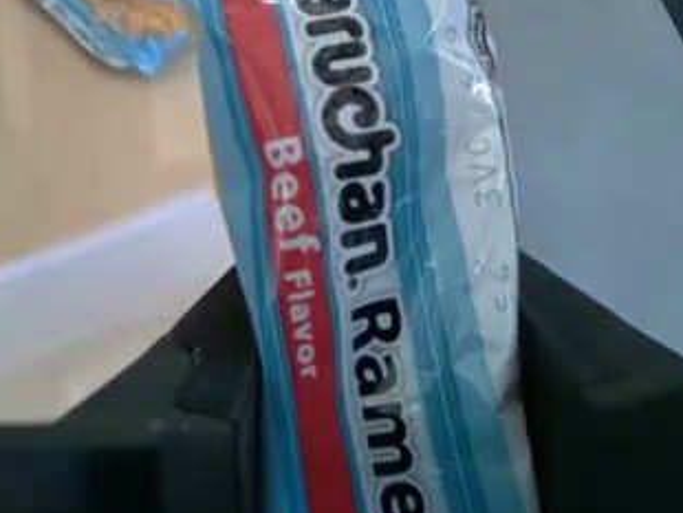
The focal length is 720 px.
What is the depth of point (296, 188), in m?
0.071
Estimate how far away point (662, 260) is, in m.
1.091
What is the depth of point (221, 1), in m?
0.074
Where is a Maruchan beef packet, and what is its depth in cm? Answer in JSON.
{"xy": [360, 97], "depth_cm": 7.1}
